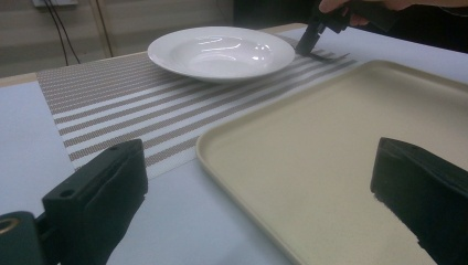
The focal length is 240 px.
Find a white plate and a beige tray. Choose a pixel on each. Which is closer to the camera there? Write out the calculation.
White plate: pixel (219, 54), depth: about 40.5 cm
Beige tray: pixel (288, 157), depth: about 22.0 cm
Depths: 22.0 < 40.5
Closer: beige tray
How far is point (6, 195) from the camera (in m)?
0.180
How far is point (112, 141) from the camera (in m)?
0.233
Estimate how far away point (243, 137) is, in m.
0.240
